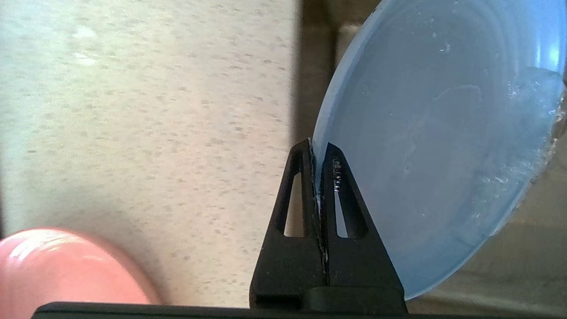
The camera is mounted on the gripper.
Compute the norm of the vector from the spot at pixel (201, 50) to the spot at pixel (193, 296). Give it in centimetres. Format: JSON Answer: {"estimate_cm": 19.8}
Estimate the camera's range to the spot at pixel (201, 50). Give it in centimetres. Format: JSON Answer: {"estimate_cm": 20.8}
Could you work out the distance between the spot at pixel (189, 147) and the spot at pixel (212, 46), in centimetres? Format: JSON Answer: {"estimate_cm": 7.6}
